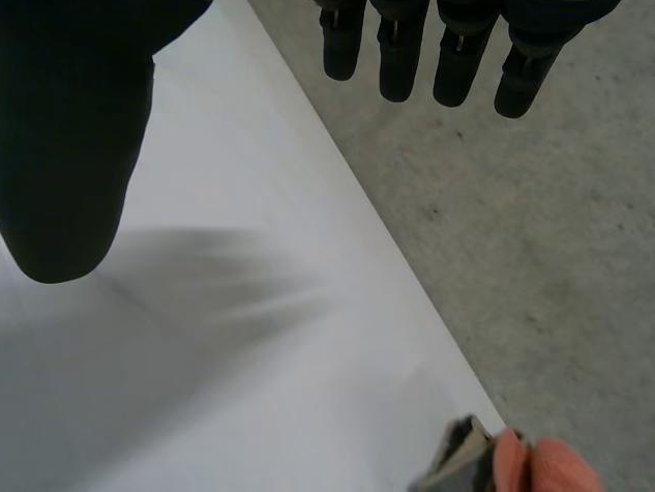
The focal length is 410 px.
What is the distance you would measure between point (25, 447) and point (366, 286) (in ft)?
1.097

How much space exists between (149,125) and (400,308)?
33.7 centimetres

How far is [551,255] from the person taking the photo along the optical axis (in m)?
0.557

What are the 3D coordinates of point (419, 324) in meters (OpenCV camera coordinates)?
(0.114, 0.098, 0.509)

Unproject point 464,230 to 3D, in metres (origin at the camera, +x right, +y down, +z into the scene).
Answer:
(0.202, -0.023, 0.605)

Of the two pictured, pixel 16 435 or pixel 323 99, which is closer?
pixel 16 435

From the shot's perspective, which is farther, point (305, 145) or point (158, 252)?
point (305, 145)

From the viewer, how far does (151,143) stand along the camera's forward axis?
0.862 ft

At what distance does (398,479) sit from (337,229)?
0.252 metres

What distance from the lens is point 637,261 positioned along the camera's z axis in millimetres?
515

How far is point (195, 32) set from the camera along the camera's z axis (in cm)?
43.1

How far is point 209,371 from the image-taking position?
0.657 feet

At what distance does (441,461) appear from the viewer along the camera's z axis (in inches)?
13.18

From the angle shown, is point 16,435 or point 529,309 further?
point 529,309

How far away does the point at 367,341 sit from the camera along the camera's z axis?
1.177 feet

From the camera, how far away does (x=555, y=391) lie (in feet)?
1.834

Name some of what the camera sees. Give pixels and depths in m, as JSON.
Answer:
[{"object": "grey floor", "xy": [534, 257], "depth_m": 0.565}]

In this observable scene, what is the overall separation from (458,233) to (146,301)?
50.4 centimetres
